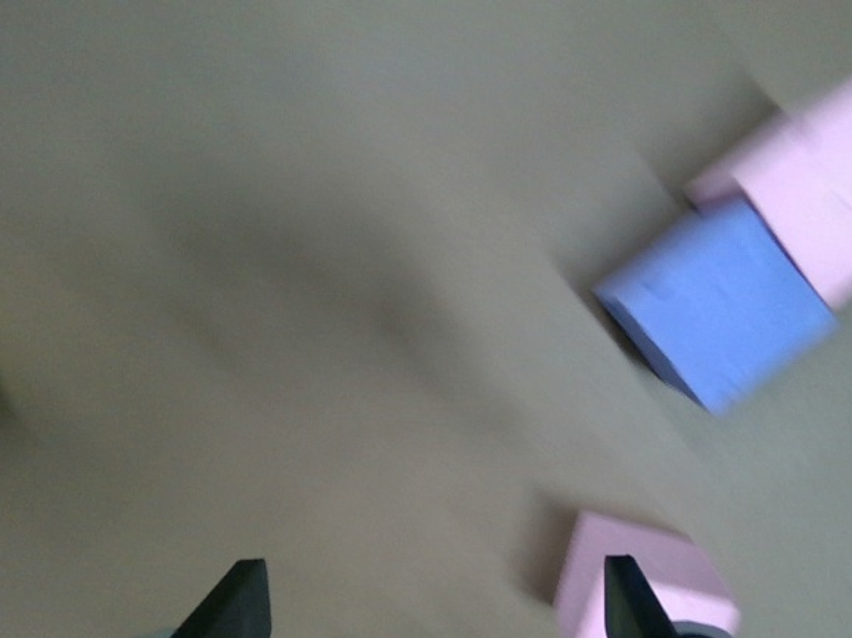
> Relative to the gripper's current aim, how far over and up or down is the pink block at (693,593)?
Shift 106 mm to the right and 52 mm down.
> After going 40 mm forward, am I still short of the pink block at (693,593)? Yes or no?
Yes
